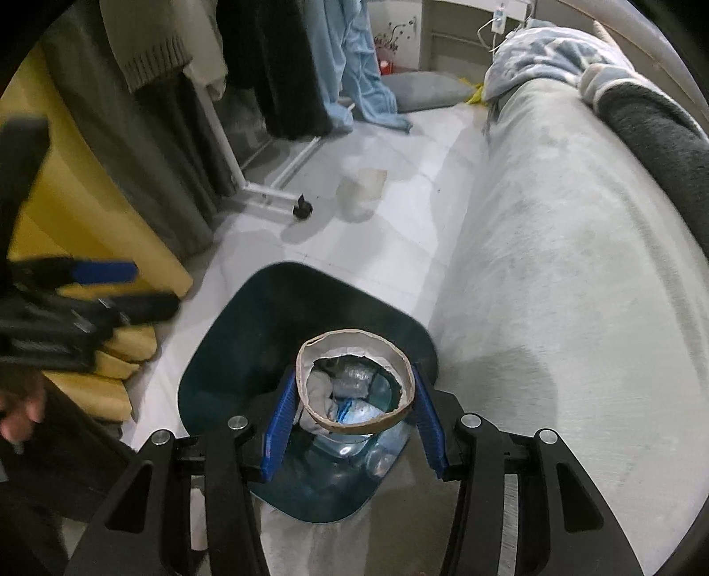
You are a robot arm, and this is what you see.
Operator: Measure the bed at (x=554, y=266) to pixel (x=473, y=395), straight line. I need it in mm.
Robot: About 88 mm apart.
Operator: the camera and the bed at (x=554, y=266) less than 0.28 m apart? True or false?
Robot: True
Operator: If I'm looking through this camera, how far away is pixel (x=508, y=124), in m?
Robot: Around 0.348 m.
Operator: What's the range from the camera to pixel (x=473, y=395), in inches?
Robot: Approximately 5.2 in.
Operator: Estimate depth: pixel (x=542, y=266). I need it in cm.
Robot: 13.3 cm.
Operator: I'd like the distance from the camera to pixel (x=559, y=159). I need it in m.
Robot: The depth is 0.164 m.
